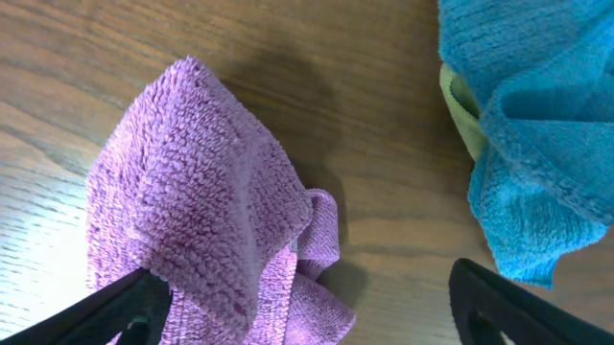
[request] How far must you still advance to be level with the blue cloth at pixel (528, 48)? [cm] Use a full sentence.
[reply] The gripper's remaining advance to be level with the blue cloth at pixel (528, 48) is 10.0 cm.
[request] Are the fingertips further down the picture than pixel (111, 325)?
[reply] No.
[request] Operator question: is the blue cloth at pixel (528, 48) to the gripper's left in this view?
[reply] no
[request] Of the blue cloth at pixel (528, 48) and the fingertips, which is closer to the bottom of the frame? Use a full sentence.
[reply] The fingertips are closer to the bottom edge than the blue cloth at pixel (528, 48).
